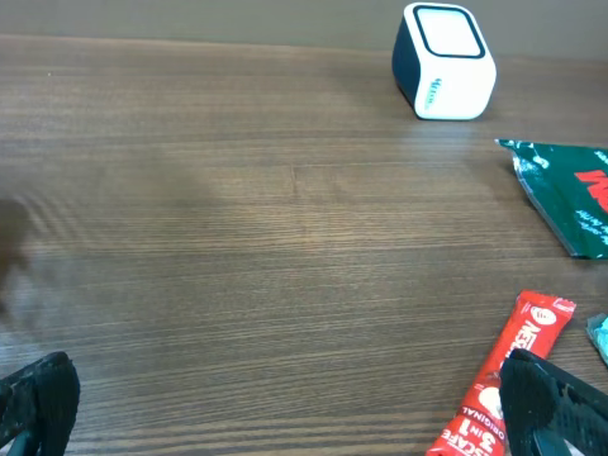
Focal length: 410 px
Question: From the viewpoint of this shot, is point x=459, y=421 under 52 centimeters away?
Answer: yes

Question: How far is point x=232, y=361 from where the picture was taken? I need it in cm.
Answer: 23.7 centimeters

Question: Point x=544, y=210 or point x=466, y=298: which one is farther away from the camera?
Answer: point x=544, y=210

